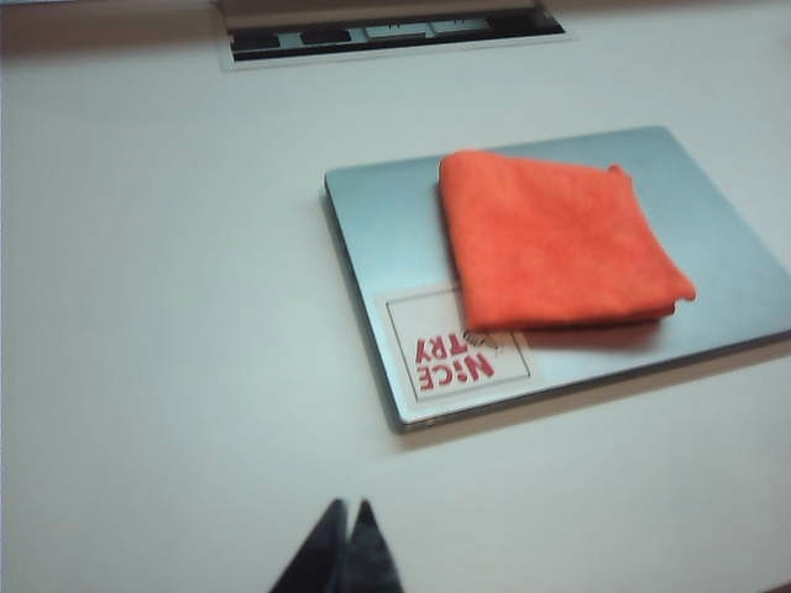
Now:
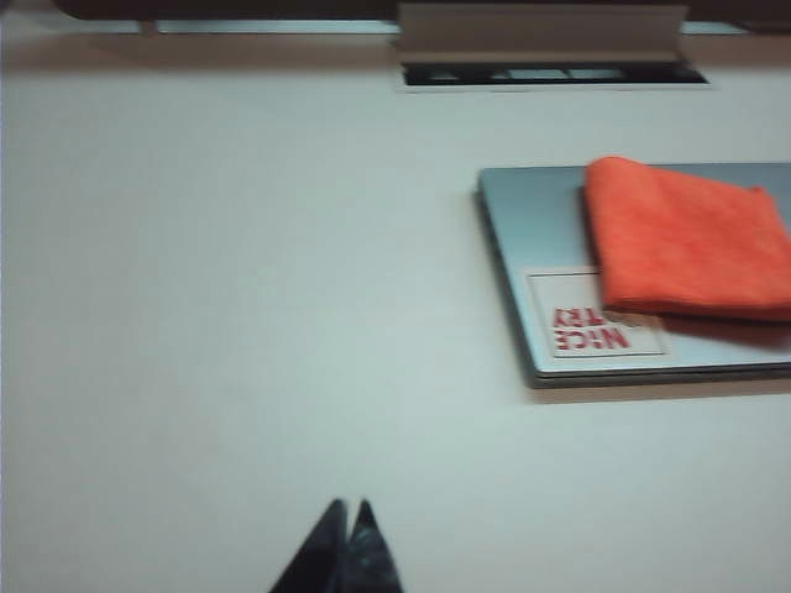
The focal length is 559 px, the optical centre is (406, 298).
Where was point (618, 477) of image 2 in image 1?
[492, 524]
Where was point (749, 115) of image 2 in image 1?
[607, 68]
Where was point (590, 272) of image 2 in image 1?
[452, 289]
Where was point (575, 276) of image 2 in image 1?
[436, 296]
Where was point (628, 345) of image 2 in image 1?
[493, 372]
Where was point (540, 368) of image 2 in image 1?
[404, 418]
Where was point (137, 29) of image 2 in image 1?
out of view
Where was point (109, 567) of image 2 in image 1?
out of view
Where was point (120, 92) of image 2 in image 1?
out of view
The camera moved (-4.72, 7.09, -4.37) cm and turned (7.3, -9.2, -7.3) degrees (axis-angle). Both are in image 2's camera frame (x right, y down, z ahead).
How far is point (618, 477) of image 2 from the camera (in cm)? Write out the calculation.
In image 1: (492, 524)
Lens distortion: small
With the camera's turn undone = (492, 524) rotated by (-7.3, 9.2, 7.3) degrees = (558, 638)
Shift in y = 638 - 477 = 161 px
Pixels from centre = 638 - 298 = 340 px
Depth = (focal length * move down - pixels from centre * move ahead) / shift = (559 * 7.09 - 340 * (-4.37)) / 161 = (3963.31 - (-1485.8)) / 161 = 5449.11 / 161 = 33.8 cm
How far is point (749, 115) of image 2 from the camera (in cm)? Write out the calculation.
In image 1: (607, 68)
Lens distortion: small
With the camera's turn undone = (607, 68) rotated by (-7.3, 9.2, 7.3) degrees = (729, 167)
Shift in y = 167 - 115 = 52 px
Pixels from centre = 167 - 298 = -131 px
Depth = (focal length * move down - pixels from centre * move ahead) / shift = (559 * 7.09 - (-131) * (-4.37)) / 52 = (3963.31 - 572.47) / 52 = 3390.84 / 52 = 65.2 cm
